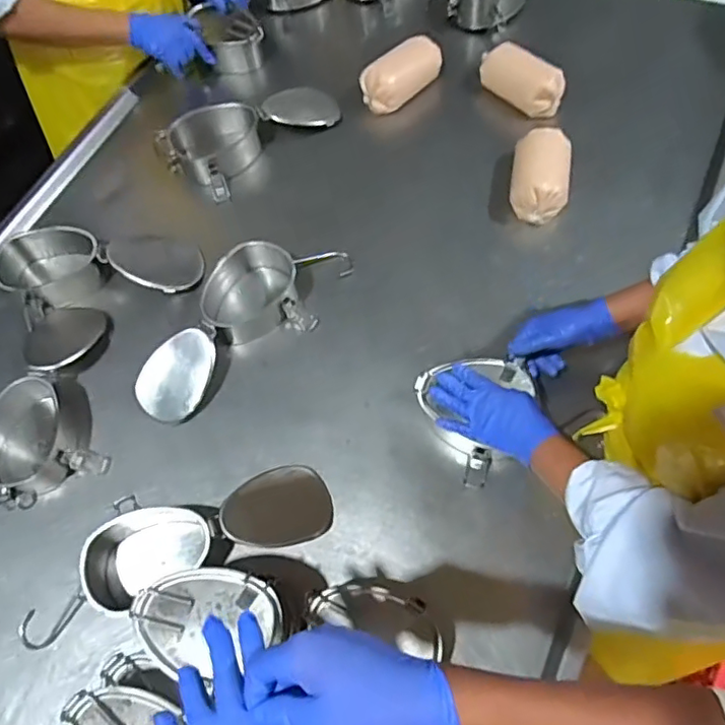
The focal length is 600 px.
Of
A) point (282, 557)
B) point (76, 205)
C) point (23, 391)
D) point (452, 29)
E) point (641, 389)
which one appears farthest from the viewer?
point (452, 29)

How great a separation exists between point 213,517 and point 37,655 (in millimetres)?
289

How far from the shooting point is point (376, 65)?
3.703ft

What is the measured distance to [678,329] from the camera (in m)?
0.558

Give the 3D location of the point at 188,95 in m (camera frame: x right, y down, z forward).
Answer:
(-0.348, -0.530, 1.251)

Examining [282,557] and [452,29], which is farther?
[452,29]

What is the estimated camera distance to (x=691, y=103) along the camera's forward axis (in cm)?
107.7

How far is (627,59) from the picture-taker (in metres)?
1.177

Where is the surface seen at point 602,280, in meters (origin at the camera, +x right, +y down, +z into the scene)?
(0.369, -0.122, 0.915)

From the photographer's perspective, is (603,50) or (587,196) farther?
(603,50)

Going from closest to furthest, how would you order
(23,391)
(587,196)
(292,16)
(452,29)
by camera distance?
(23,391) < (587,196) < (452,29) < (292,16)

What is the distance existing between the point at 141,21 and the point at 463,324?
2.607ft

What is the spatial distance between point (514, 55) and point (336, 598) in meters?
0.972

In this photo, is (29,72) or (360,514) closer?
(360,514)

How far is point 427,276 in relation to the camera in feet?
3.195

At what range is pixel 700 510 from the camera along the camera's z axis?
46.8 cm

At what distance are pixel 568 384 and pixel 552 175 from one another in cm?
35.9

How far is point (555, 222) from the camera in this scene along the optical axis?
1.007 meters

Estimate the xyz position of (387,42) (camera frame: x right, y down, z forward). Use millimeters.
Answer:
(57, -706, 1381)

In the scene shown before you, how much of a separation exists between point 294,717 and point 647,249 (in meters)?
0.829

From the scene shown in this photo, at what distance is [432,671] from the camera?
38.3cm

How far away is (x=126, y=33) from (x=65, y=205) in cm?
34.6

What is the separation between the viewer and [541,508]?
78.5 centimetres
